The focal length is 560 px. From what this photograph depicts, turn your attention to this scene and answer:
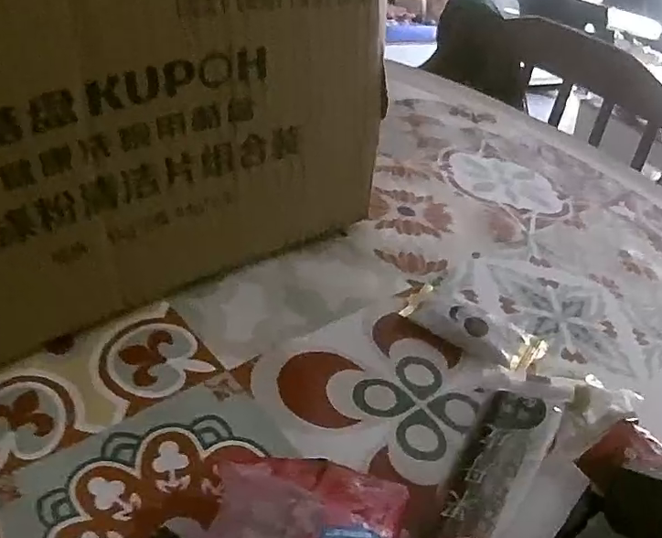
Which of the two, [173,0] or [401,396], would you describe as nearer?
[173,0]

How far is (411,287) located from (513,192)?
0.136 meters

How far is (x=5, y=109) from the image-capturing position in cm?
14.0

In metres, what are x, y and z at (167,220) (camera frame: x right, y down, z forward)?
(-0.058, -0.019, 0.200)

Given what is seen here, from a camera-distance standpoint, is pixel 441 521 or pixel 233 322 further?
pixel 233 322

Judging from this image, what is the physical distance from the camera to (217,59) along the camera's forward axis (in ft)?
0.586

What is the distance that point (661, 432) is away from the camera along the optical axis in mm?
186

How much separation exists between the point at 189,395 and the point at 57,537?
6.5cm

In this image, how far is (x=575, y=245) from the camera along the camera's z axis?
29.2cm

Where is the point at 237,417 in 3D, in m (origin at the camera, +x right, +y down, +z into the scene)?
(-0.030, 0.047, 0.174)

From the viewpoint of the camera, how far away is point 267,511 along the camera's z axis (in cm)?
12.3

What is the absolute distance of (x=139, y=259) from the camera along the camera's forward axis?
0.200 meters

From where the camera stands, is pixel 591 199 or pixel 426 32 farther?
pixel 426 32

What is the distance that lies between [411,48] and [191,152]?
8.080 feet

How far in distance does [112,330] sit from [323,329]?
0.081 metres

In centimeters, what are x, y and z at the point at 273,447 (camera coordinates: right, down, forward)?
(-1.7, 5.4, 16.5)

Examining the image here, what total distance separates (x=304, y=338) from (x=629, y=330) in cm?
15.2

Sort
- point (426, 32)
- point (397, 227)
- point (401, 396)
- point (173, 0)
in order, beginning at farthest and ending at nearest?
point (426, 32) → point (397, 227) → point (401, 396) → point (173, 0)

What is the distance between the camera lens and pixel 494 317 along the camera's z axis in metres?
0.213

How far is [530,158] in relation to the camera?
38.8 cm

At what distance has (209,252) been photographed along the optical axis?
0.220 m

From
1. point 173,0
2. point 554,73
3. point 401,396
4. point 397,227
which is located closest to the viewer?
point 173,0

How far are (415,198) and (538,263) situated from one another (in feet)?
0.252
